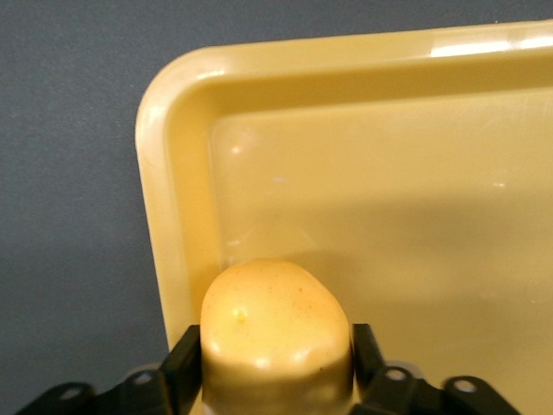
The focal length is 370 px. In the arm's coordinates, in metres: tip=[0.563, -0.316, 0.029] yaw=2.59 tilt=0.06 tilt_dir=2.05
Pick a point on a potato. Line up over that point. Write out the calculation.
Potato: at (273, 318)
Going straight down, the gripper lands at: (280, 356)
Gap right in the image ≈ -0.002 m
Gap up in the image ≈ 0.027 m
Image right, in the arm's axes = (cos(yaw), sin(yaw)) = (cos(2.59), sin(2.59)) = (-0.852, 0.524)
Image up, in the arm's axes = (-sin(yaw), cos(yaw)) = (-0.524, -0.852)
Move = gap right × image right + gap up × image up = -0.002 × (-0.852, 0.524) + 0.027 × (-0.524, -0.852) = (-0.012, -0.024) m
Goal = tip + move = (0.563, -0.316) + (-0.012, -0.024) = (0.551, -0.340) m
Distance to move = √((-0.012)² + (-0.024)²) = 0.027 m
Lined up before the move (within 0.02 m)? 0.027 ≥ 0.02, so no
